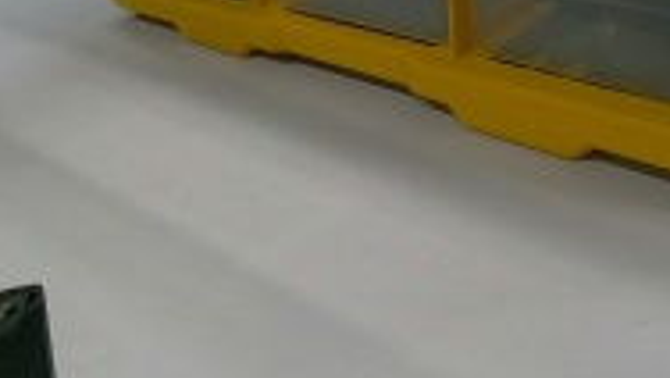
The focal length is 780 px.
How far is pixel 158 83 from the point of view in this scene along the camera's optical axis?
39.4cm

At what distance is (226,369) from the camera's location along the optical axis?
0.716ft

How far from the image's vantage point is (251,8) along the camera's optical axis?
39.1cm

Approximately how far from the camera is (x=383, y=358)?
21.3 cm

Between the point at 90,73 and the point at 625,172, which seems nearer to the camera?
the point at 625,172

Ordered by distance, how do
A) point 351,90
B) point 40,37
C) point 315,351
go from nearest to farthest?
point 315,351
point 351,90
point 40,37

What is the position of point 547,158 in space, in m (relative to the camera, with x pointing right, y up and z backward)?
(0.078, 0.011, -0.285)

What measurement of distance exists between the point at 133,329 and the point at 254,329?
0.039 meters

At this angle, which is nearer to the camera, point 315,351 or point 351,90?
point 315,351

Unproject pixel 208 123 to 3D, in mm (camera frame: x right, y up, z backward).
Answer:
(-56, 28, -349)

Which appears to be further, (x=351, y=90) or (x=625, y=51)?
(x=351, y=90)

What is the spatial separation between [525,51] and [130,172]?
0.164m

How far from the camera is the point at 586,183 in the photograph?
0.269 m

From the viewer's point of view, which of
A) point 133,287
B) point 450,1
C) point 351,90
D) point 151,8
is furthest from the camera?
point 151,8

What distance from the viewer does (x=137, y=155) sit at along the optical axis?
1.095ft

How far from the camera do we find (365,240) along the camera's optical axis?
26.0cm

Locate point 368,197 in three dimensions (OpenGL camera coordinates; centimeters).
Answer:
(1.2, -0.4, -28.0)

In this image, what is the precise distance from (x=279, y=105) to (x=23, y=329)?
0.901ft

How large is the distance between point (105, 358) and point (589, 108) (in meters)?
0.177

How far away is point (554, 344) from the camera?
8.19 inches

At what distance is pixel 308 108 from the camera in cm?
34.6

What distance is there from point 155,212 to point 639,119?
0.573ft

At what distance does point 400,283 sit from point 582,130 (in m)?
0.087
